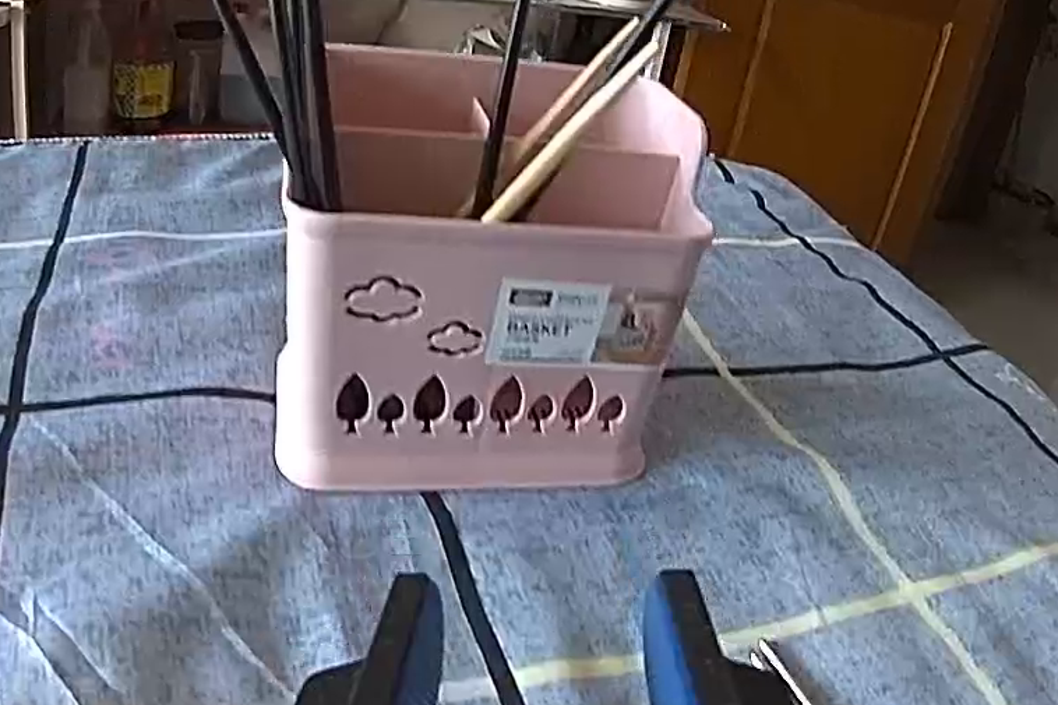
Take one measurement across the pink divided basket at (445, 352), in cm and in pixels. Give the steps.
True size ≈ 13.7 cm
Edges: (287, 265), (690, 285)
Size in pixels = √((690 − 287)² + (285 − 265)²) = 403 px
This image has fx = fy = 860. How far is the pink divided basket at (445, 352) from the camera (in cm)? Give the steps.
Distance = focal length × true size ÷ size in pixels = 860 × 13.7 ÷ 403 = 29.2 cm
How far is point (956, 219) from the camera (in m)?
3.08
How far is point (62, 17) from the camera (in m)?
1.20
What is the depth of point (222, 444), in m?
0.31
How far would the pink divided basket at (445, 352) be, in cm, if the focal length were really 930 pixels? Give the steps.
Distance = focal length × true size ÷ size in pixels = 930 × 13.7 ÷ 403 = 31.6 cm
